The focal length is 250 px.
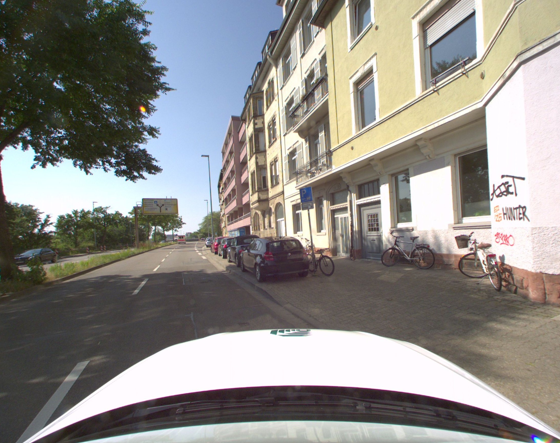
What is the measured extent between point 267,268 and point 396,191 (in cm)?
596

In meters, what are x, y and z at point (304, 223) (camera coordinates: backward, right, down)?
(-15.95, 1.61, 0.17)

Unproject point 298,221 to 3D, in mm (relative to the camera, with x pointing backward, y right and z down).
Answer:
(-17674, 1355, -15)

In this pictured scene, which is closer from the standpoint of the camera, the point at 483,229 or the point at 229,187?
the point at 483,229

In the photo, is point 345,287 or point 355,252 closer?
point 345,287

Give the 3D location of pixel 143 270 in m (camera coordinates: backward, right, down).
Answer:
(-13.28, -7.24, 2.59)

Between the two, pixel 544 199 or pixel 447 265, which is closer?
pixel 544 199

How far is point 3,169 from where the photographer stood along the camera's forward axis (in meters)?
9.77

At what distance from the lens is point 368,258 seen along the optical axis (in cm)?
1071

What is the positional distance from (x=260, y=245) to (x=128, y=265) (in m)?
13.4

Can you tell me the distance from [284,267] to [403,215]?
5121 millimetres

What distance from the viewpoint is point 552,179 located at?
3.87 m

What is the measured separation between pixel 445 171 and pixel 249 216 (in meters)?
27.9

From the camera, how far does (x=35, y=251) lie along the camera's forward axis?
970 cm

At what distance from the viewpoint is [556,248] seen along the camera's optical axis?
12.4 ft

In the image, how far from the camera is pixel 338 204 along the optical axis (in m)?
12.6

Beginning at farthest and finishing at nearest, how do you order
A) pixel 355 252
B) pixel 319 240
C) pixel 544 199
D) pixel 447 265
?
pixel 319 240 → pixel 355 252 → pixel 447 265 → pixel 544 199

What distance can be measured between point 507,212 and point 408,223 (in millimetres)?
4096

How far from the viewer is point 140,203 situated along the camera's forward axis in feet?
113

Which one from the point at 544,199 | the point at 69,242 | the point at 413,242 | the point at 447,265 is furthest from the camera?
the point at 69,242

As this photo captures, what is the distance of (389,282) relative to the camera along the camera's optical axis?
6254 millimetres

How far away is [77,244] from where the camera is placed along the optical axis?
4771 centimetres

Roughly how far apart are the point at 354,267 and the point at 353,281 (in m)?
2.32
